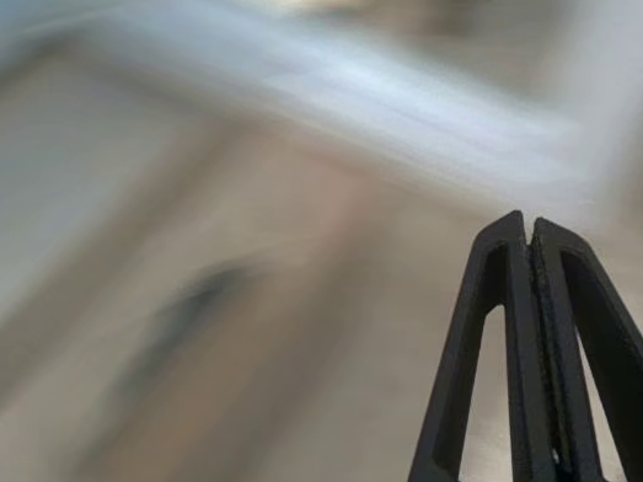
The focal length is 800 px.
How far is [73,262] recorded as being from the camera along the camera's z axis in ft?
1.74

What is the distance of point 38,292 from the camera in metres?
0.51

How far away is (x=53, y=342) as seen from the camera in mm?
518

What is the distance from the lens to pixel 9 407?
0.50 m

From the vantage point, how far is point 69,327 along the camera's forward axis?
1.733 feet

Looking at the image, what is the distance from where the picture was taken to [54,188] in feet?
1.79

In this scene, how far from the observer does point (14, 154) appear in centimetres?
55.7
